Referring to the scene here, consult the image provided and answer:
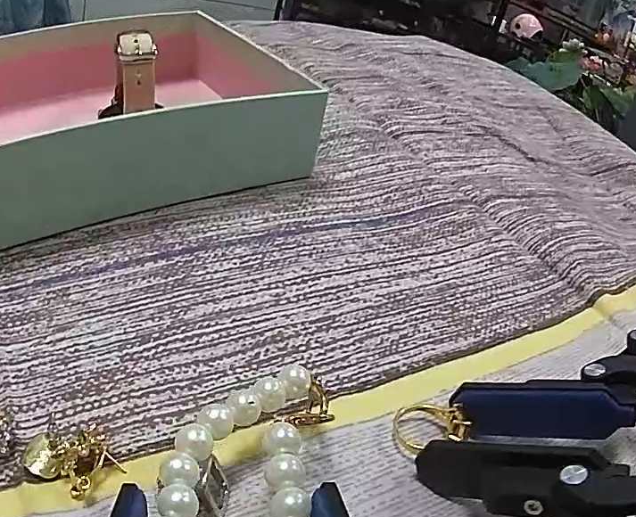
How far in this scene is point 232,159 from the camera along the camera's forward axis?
0.243m

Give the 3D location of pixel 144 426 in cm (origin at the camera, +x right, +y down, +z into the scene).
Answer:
(-5.0, 4.9, 14.9)

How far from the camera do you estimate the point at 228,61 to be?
1.035 feet

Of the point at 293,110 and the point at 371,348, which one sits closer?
the point at 371,348

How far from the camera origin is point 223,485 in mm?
134

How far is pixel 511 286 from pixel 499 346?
4.3cm

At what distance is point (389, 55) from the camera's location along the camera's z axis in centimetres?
47.1

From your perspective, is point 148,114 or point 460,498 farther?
point 148,114

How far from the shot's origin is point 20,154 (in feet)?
0.588

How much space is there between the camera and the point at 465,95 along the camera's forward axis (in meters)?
0.451

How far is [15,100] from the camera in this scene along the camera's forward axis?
0.293 meters

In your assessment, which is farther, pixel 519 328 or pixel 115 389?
pixel 519 328

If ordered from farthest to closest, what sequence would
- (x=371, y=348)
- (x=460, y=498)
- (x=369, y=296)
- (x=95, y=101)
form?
(x=95, y=101), (x=369, y=296), (x=371, y=348), (x=460, y=498)

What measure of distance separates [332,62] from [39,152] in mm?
288

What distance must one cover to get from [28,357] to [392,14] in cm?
85.9

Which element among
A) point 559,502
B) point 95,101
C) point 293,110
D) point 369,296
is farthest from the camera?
point 95,101

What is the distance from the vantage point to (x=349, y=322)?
200 mm

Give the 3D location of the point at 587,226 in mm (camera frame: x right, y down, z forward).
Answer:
(158, -24, 294)

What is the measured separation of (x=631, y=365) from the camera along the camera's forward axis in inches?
5.81

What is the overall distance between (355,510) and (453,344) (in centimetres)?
8.3

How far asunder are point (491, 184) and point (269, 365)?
19.8 centimetres

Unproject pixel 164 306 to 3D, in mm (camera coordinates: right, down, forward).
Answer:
(-54, 16, 190)

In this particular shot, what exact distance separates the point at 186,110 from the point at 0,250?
9.5cm
